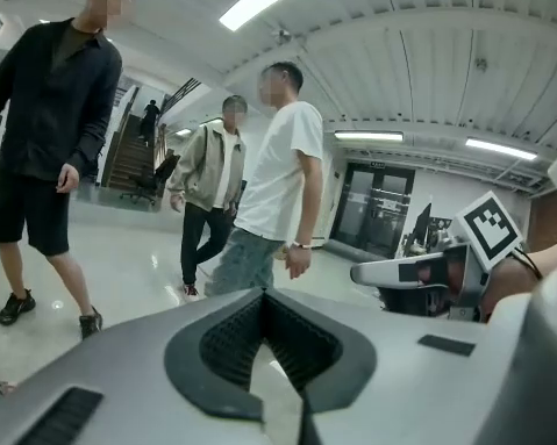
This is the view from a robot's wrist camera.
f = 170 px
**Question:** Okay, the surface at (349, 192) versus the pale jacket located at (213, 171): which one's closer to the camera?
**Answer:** That's the pale jacket located at (213, 171).

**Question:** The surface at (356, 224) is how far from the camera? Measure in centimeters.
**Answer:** Looks like 456.5 cm.

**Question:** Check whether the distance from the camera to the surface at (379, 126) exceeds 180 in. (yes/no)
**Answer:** No

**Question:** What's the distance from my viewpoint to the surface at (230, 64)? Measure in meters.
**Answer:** 1.994 m, roughly.

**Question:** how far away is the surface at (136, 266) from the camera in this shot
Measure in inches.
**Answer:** Approximately 53.2 in.

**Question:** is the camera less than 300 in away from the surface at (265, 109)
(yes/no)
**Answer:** Yes

